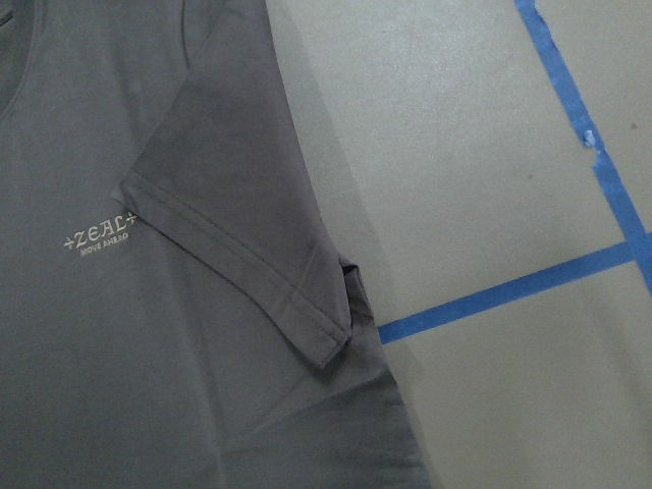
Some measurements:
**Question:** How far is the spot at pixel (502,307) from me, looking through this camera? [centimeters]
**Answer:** 24.2 cm

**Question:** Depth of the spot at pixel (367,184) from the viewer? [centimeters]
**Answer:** 26.6 cm

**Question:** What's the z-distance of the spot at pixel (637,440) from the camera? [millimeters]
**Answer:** 221 mm

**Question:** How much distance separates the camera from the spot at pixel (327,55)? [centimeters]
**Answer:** 28.2 cm

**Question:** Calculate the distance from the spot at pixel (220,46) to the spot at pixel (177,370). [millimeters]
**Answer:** 201 mm

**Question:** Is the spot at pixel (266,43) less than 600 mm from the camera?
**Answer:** yes

